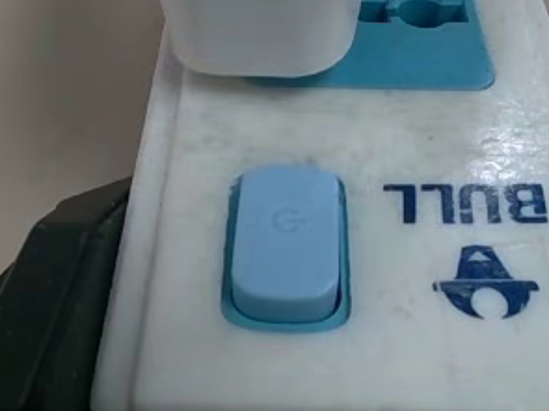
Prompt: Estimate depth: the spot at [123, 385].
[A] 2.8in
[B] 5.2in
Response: A

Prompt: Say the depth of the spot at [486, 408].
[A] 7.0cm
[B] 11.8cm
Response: A

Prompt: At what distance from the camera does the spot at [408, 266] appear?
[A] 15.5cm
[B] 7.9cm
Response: B

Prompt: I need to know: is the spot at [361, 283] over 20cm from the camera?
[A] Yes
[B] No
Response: B

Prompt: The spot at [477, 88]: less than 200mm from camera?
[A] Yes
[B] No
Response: A

